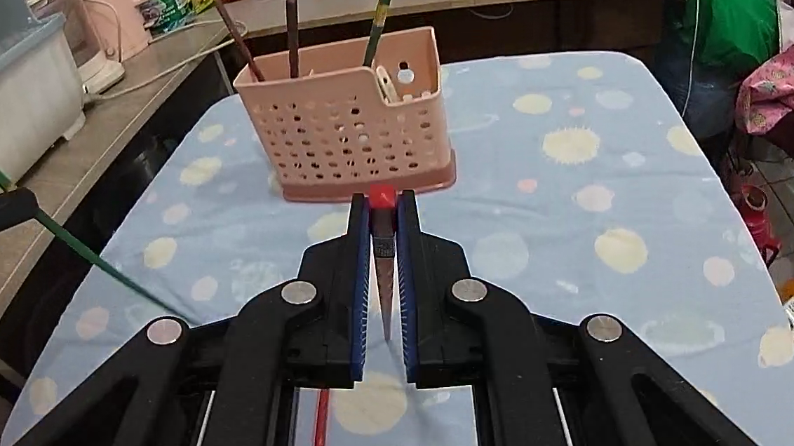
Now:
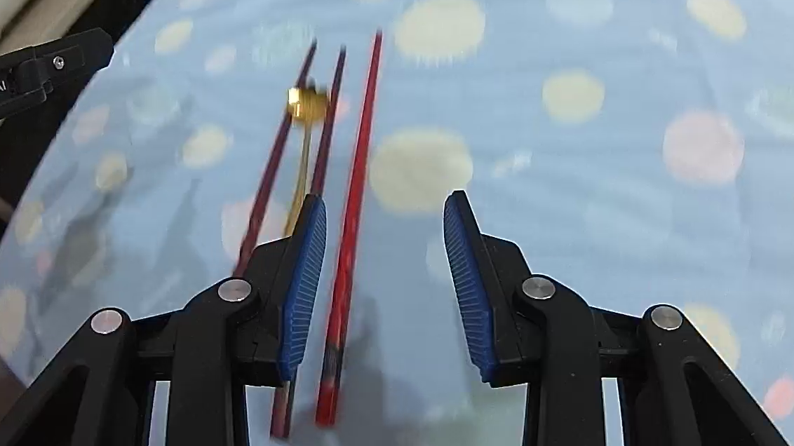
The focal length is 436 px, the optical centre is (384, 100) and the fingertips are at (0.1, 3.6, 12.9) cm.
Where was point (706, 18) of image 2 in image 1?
[610, 256]
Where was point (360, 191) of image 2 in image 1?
[325, 417]
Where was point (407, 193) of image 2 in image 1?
[363, 422]
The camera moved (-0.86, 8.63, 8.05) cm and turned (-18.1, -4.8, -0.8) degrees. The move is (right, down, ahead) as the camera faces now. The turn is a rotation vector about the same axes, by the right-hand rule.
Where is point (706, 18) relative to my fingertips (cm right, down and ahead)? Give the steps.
Same point in image 1: (610, 256)
Lens distortion: too large to triangulate
Depth ~ 23.2 cm
Right of the camera ~ 21.8 cm
Down from the camera ~ -5.6 cm
From the fingertips = (right, down, depth) - fingertips = (21.8, -5.6, 23.2) - (0.1, 3.6, 12.9) = (21.7, -9.2, 10.3) cm
Between the fingers? no
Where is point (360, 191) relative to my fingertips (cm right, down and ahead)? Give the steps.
Same point in image 1: (325, 417)
Lens distortion: too large to triangulate
Depth ~ 22.3 cm
Right of the camera = (x - centre x) * depth / focal length = (360 - 384) * 22.3 / 436 = -1.2 cm
Down from the camera = (y - centre y) * depth / focal length = (191 - 100) * 22.3 / 436 = 4.7 cm
From the fingertips = (right, down, depth) - fingertips = (-1.2, 4.7, 22.3) - (0.1, 3.6, 12.9) = (-1.3, 1.1, 9.4) cm
Between the fingers? no
